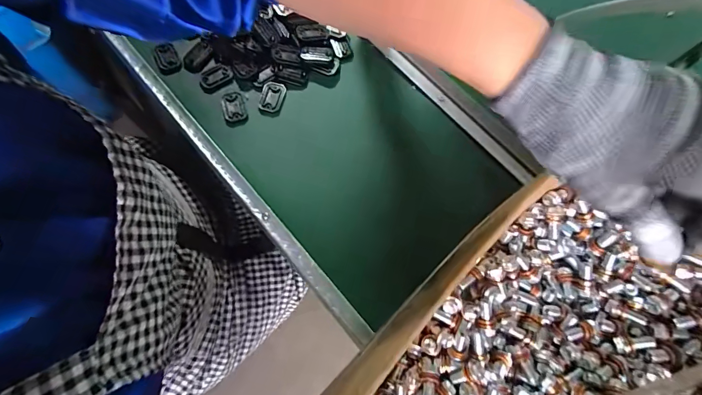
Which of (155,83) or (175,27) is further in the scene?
(155,83)

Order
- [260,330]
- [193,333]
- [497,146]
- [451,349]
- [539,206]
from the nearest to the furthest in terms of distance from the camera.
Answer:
[451,349] < [539,206] < [193,333] < [497,146] < [260,330]

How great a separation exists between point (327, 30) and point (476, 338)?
0.41m

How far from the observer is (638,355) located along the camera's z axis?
0.998ft

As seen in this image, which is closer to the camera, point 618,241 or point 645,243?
point 645,243

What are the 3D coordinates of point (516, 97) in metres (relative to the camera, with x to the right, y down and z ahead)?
(0.080, -0.049, 0.178)

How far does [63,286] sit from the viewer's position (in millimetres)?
200

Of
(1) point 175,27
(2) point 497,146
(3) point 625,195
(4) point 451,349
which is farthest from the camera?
(2) point 497,146

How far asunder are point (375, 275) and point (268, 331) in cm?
18.5

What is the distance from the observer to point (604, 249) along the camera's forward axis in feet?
1.09

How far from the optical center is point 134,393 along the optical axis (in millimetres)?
233

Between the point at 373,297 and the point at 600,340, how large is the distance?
10.43 inches

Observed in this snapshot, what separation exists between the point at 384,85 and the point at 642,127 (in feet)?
1.16

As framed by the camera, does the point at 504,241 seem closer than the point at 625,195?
No

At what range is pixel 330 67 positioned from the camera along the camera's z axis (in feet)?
1.55

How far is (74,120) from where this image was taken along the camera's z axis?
0.22m

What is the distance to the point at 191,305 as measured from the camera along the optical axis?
400mm

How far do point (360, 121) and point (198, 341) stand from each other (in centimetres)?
33.6

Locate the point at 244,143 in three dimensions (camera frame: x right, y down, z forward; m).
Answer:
(-0.139, -0.070, 0.478)

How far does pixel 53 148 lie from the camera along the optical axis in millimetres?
212

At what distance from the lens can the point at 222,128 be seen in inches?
17.96

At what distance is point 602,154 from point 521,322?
211mm

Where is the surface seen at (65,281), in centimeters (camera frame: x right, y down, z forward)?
(-15.7, 4.6, 20.2)
